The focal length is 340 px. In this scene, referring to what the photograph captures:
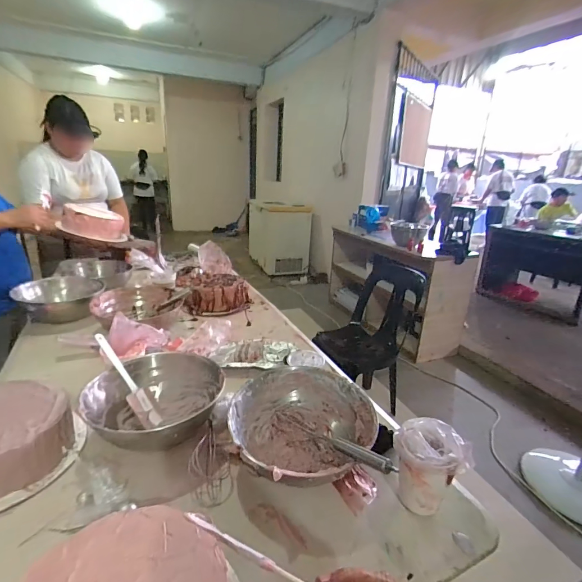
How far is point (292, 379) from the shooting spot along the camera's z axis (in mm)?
681

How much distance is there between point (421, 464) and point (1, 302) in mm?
1420

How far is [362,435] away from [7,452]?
1.738ft

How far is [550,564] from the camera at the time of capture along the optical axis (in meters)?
1.226

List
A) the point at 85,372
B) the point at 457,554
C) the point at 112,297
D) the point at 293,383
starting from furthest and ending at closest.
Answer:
the point at 112,297 → the point at 85,372 → the point at 293,383 → the point at 457,554

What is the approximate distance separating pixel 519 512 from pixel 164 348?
145.2 centimetres

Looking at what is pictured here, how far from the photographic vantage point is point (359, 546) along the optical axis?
455 millimetres

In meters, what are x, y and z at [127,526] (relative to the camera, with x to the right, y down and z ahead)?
(-0.183, 0.263, 0.386)

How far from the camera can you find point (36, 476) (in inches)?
20.49

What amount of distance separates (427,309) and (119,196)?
1929 millimetres

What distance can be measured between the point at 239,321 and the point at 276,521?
672mm

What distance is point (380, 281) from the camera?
1.927 meters

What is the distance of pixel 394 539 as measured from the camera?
0.468 meters

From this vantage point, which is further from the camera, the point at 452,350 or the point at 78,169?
the point at 452,350

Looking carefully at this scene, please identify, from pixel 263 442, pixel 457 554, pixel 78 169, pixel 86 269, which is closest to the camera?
pixel 457 554

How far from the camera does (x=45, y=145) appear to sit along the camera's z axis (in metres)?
1.596

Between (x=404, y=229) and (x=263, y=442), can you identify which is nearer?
(x=263, y=442)

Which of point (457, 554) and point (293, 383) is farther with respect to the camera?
point (293, 383)

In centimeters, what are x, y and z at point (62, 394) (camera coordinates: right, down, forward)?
(-39.5, 17.9, 59.4)

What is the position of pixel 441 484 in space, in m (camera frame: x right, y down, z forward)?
(0.206, 0.264, 0.470)

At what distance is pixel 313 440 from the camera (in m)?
0.613

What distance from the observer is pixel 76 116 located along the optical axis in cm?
158.5

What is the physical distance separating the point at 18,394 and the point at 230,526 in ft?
1.399
